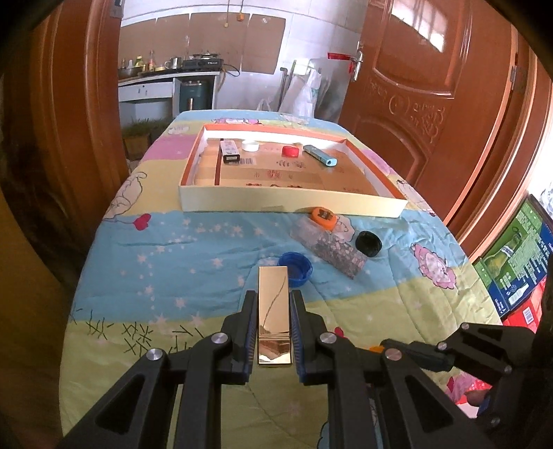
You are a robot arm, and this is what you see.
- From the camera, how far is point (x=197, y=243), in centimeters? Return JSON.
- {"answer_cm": 19.1}
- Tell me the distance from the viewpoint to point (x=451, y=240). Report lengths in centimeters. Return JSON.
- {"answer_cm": 29.0}
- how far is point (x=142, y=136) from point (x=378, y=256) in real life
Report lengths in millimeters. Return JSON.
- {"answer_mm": 1939}
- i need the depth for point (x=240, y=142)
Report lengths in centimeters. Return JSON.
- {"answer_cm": 38.0}
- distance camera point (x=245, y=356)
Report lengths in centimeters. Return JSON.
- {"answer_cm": 7.0}
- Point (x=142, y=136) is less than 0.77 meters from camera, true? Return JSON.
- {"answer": false}
